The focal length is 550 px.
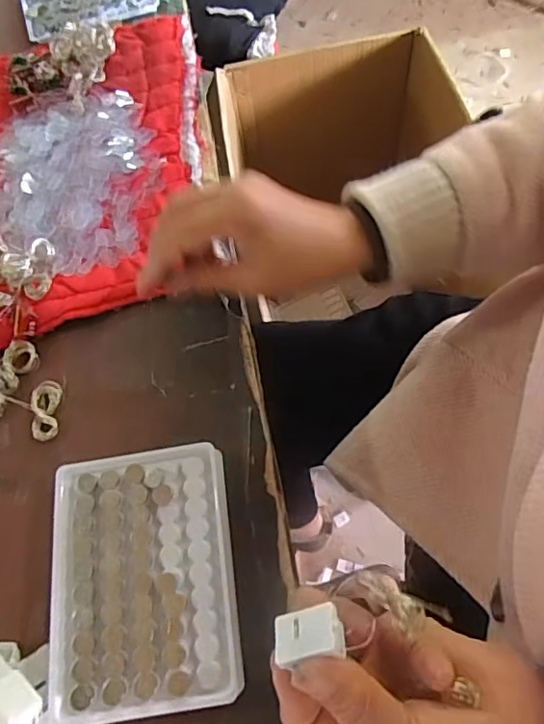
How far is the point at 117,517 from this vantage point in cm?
32.4

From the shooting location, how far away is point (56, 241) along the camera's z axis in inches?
16.50

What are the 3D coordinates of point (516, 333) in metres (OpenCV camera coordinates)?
(0.178, -0.021, 0.399)

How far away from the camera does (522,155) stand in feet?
1.11

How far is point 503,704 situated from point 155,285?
0.27 metres

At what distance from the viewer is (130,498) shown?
1.073ft

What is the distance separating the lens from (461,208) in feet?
1.10

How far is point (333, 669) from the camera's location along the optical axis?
0.22 meters

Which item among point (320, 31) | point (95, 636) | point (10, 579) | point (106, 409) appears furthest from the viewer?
point (320, 31)

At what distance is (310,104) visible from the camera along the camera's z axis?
88.4 centimetres

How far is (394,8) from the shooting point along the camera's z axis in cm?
156.3

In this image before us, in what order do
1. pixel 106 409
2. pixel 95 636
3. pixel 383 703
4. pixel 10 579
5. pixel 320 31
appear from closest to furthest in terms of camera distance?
pixel 383 703 → pixel 95 636 → pixel 10 579 → pixel 106 409 → pixel 320 31

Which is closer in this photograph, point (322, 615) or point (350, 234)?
point (322, 615)

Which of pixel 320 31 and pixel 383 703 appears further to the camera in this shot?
pixel 320 31

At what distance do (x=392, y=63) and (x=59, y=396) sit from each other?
73.4cm

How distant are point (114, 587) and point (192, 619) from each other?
0.05m

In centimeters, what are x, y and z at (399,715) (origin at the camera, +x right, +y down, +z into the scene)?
(4.9, 13.6, 22.3)

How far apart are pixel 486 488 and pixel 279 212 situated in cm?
23.6

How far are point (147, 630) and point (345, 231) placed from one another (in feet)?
0.81

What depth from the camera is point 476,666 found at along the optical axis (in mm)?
246

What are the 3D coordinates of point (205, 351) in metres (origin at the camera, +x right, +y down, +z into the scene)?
(-0.046, -0.008, 0.387)

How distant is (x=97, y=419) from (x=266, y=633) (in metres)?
0.17

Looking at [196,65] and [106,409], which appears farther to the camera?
[196,65]
